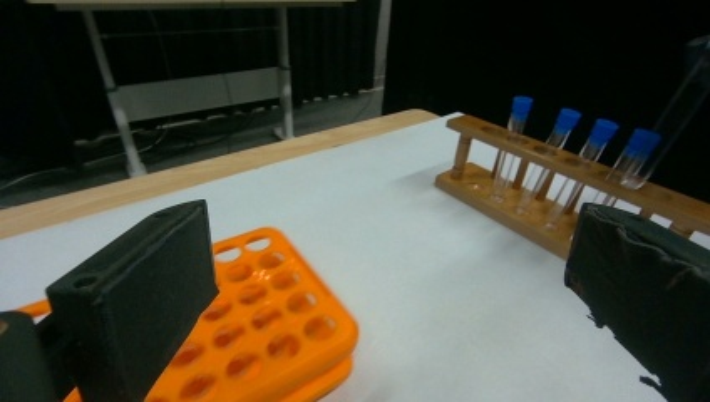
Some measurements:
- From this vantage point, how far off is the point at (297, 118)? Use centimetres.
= 227.1
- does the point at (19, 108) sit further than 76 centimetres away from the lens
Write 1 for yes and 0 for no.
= 1
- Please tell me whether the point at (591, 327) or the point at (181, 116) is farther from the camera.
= point at (181, 116)
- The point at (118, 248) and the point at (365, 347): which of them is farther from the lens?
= point at (365, 347)
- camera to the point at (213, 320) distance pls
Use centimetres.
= 21.8
